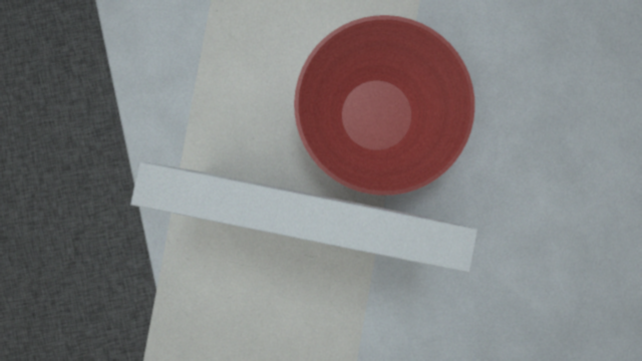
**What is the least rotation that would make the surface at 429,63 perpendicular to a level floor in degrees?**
38

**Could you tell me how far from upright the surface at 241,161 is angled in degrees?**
90

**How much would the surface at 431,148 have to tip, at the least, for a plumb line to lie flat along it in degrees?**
38

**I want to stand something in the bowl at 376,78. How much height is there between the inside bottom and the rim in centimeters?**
5.7

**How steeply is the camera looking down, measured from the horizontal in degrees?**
89

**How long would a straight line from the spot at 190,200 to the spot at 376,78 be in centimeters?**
25.5

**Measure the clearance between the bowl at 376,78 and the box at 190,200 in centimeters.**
1.1

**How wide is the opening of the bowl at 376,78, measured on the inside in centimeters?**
16.5

